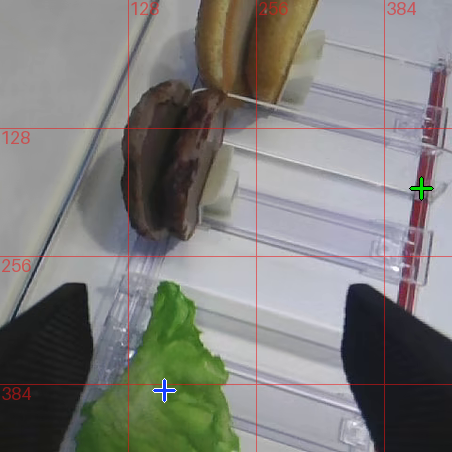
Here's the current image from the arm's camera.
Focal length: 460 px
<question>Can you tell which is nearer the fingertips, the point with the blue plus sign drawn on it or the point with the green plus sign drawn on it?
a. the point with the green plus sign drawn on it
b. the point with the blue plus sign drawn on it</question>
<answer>b</answer>
